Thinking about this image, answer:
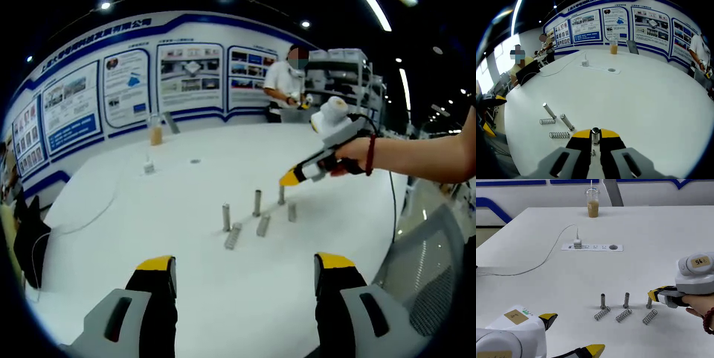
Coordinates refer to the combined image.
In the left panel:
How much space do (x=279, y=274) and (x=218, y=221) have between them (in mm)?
155

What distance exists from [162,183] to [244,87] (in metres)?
2.311

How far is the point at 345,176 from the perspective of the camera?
0.476 m

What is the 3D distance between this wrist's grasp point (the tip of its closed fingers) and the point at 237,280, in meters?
0.114

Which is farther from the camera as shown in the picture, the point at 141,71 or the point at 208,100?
the point at 208,100

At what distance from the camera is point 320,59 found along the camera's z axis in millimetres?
1693

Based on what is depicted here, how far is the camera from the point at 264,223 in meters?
0.290

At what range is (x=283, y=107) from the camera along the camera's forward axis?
1.475 meters

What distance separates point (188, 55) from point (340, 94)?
7.193 feet

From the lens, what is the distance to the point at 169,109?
5.931 ft

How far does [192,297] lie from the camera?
0.166m

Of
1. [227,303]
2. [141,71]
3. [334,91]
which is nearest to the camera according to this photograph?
[227,303]

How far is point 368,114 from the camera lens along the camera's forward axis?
2156mm

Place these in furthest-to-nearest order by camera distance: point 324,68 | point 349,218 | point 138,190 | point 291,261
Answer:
1. point 324,68
2. point 138,190
3. point 349,218
4. point 291,261

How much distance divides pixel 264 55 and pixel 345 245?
2851mm

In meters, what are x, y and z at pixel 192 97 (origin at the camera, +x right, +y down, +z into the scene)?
(-0.689, -1.169, 1.885)

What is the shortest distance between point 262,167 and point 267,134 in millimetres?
514

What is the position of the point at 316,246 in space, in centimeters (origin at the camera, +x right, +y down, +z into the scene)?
(13.3, 11.4, 24.0)

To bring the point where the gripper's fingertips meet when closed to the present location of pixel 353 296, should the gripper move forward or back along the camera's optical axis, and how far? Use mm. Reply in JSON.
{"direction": "back", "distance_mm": 69}

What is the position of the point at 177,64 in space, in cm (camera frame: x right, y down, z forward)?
(-85.3, -155.6, 152.1)

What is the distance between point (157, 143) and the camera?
76.9 cm

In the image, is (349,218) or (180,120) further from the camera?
(180,120)

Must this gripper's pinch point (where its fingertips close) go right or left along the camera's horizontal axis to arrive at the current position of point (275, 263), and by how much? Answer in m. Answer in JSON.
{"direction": "right", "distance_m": 0.049}

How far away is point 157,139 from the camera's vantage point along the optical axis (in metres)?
0.757

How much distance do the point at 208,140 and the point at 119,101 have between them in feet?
5.662

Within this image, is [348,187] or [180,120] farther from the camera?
[180,120]

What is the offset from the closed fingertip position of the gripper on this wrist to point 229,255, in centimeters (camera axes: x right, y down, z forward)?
(-2.4, 5.8, 11.9)
